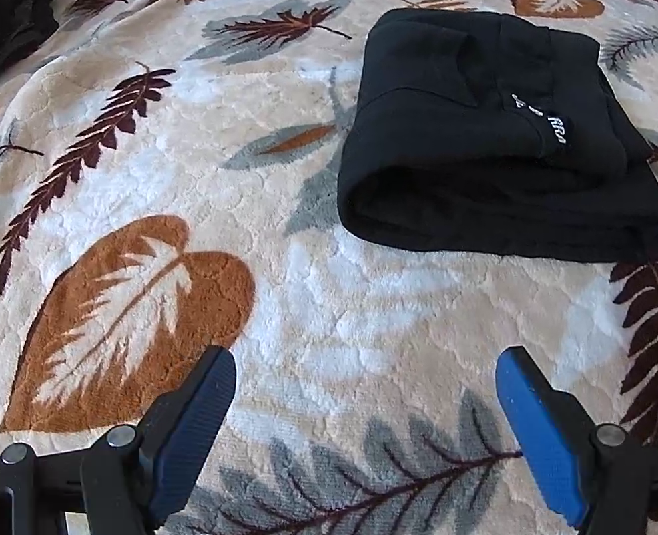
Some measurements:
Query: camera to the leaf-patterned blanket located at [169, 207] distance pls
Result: It's roughly 22.5 cm from the lens.
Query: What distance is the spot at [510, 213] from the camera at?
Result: That's 18.3 cm.
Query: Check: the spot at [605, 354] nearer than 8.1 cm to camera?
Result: no
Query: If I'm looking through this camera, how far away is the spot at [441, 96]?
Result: Estimated at 17.8 cm.
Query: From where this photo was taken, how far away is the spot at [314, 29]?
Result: Roughly 32.4 cm from the viewpoint.
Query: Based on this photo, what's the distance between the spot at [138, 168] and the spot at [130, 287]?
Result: Straight line: 9.5 cm.
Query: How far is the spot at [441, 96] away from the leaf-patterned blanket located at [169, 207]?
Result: I get 16.1 cm.
